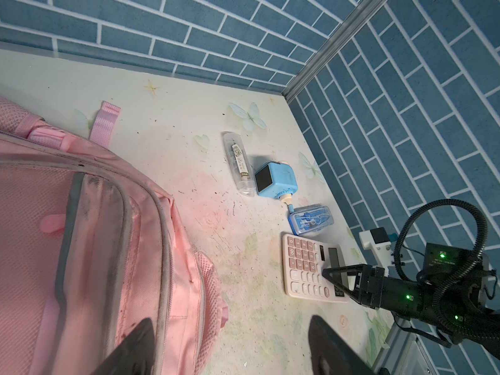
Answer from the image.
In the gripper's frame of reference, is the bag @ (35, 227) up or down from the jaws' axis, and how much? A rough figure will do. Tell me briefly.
Shift 1 inch down.
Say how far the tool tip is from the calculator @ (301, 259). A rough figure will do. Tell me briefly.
roughly 15 inches
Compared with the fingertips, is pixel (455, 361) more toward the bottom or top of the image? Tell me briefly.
Pixel (455, 361) is nearer the bottom of the image than the fingertips.
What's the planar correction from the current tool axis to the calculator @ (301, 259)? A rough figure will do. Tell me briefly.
Move 6 inches right and 8 inches down.
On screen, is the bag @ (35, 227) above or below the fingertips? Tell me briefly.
In the picture, the bag @ (35, 227) is above the fingertips.
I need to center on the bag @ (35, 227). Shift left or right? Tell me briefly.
Left!
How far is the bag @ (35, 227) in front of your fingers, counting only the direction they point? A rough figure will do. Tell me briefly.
5 inches in the pointing direction.
